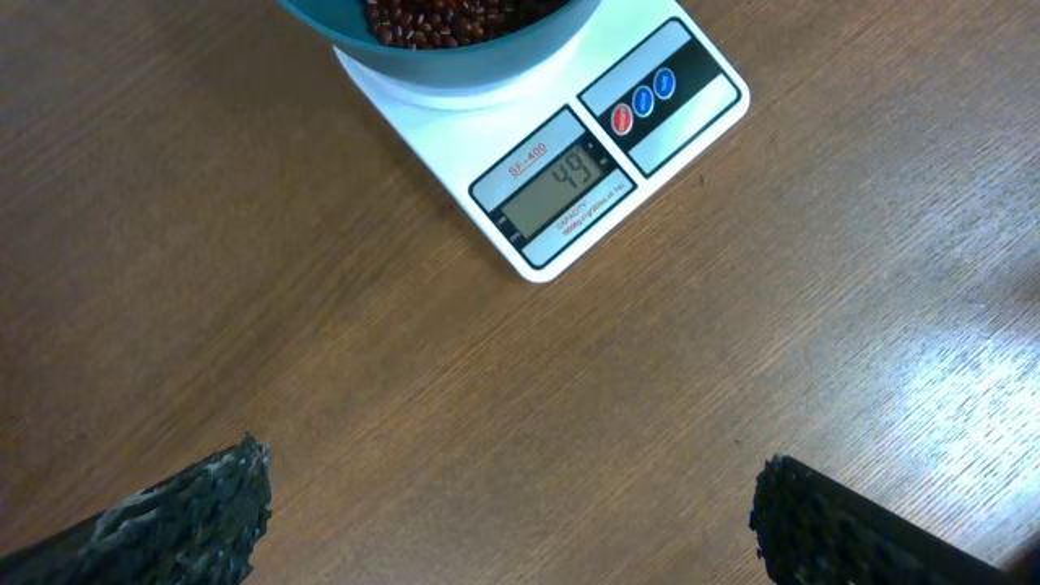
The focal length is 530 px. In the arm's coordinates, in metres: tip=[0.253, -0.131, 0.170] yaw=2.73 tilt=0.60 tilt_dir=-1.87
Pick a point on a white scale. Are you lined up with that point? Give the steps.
White scale: pixel (550, 147)
Going straight down, the gripper lands at: (544, 406)
Offset right in the picture ≈ 0.003 m
Offset up in the picture ≈ 0.130 m
Picture right, in the arm's axes = (cos(yaw), sin(yaw)) = (cos(2.73), sin(2.73)) = (-0.916, 0.400)
Picture up, in the arm's axes = (-sin(yaw), cos(yaw)) = (-0.400, -0.916)
Move = offset right × picture right + offset up × picture up = 0.003 × (-0.916, 0.400) + 0.130 × (-0.400, -0.916) = (-0.055, -0.118) m
Target = tip + move = (0.253, -0.131) + (-0.055, -0.118) = (0.198, -0.249) m
Distance to move = √((-0.055)² + (-0.118)²) = 0.130 m
Lined up (within 0.02 m)? 0.130 ≥ 0.02, so no
